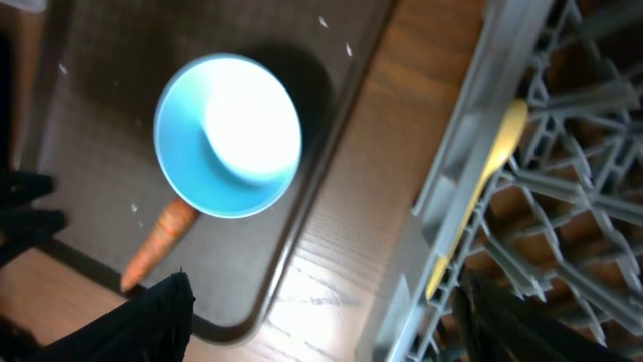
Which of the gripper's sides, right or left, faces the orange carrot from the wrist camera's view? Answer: left
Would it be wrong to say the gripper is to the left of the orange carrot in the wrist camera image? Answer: yes
